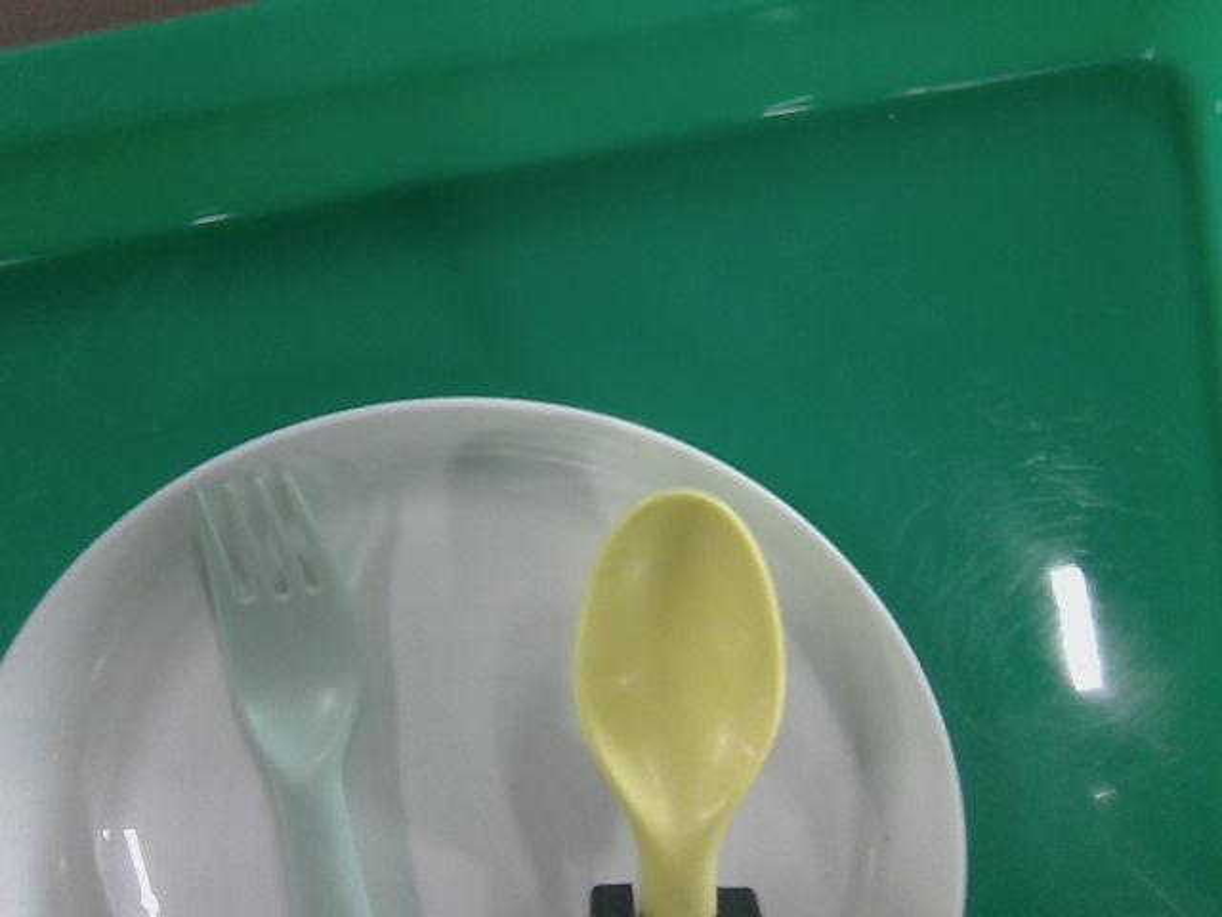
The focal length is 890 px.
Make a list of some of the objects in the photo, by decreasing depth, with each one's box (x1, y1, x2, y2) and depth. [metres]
1. green tray: [0, 0, 1222, 917], 0.179 m
2. white plate: [0, 399, 964, 917], 0.174 m
3. light green fork: [195, 474, 370, 917], 0.173 m

